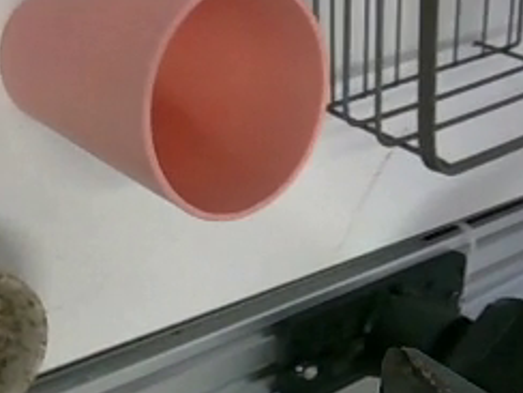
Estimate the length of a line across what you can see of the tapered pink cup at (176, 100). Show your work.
True size ≈ 13.0 cm
Opposite edges: (26, 112), (327, 89)
Size in the image = √((327 − 26)² + (112 − 89)²) = 302 px
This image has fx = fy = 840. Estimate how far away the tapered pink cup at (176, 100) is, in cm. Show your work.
Distance = focal length × true size ÷ size in the image = 840 × 13.0 ÷ 302 = 36.2 cm
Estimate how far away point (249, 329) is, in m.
0.53
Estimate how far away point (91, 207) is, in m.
0.43
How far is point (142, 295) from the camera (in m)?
0.47
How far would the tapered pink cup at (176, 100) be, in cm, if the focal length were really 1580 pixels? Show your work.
Distance = focal length × true size ÷ size in the image = 1580 × 13.0 ÷ 302 = 68.0 cm
